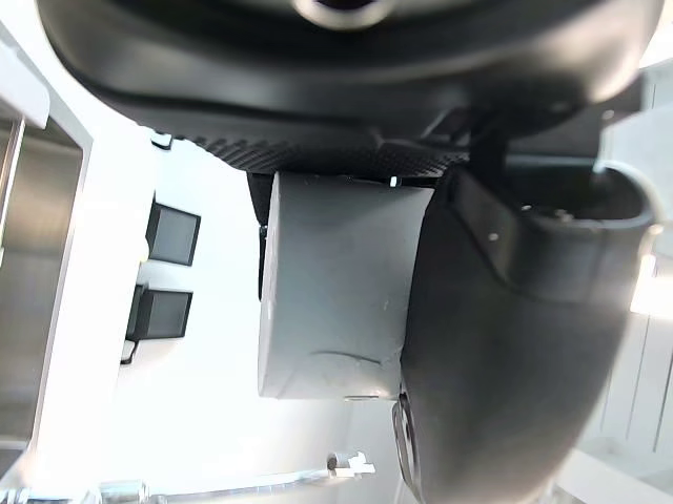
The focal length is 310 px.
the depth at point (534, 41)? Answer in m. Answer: approximately 0.04 meters
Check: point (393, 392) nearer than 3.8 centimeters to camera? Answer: no
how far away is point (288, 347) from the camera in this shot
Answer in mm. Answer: approximately 73 millimeters
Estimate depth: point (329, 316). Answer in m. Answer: approximately 0.07 meters
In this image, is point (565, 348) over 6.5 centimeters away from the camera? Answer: no
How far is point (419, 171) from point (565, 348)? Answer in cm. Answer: approximately 5 centimeters
